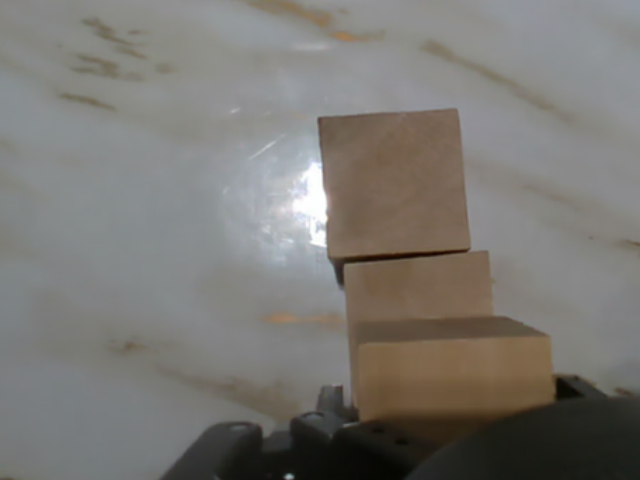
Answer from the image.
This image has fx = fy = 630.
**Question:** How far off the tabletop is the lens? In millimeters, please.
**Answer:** roughly 313 mm

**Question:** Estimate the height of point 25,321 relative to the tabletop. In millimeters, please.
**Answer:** roughly 0 mm

